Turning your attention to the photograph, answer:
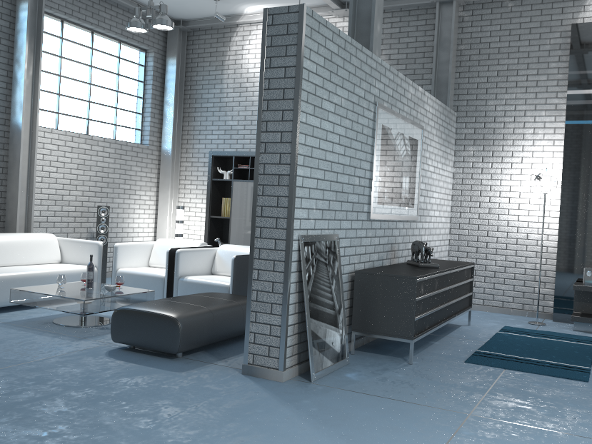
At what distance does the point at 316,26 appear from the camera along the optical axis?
14.3ft

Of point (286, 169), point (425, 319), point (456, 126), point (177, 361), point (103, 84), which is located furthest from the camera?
point (103, 84)

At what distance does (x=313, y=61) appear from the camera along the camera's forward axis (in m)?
4.34

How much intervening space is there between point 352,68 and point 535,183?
3.28 metres

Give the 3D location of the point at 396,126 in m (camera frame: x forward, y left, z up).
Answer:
(5.97, -0.95, 0.90)

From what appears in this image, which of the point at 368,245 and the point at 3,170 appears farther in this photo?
the point at 3,170

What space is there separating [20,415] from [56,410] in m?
0.18

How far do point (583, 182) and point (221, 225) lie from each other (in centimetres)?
493

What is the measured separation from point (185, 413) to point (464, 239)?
5.48 metres

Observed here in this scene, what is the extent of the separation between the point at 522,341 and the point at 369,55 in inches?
121

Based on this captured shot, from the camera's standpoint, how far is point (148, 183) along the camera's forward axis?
984 centimetres

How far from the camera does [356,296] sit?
5.12 m

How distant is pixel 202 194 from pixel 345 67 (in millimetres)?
5480

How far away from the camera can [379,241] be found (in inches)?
228

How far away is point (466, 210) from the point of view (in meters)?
8.11

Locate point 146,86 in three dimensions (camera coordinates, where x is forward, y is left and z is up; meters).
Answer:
(9.83, 2.33, 2.11)

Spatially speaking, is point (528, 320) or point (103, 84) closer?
point (528, 320)

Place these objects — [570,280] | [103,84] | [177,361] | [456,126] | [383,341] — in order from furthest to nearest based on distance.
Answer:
1. [103,84]
2. [456,126]
3. [570,280]
4. [383,341]
5. [177,361]

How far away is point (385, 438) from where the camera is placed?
3267 millimetres

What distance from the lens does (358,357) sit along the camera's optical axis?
5035 mm

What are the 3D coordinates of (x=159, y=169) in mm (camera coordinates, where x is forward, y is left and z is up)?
(10061, 2176, 837)

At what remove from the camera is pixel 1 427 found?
3.08 metres

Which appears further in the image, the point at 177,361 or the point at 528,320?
the point at 528,320
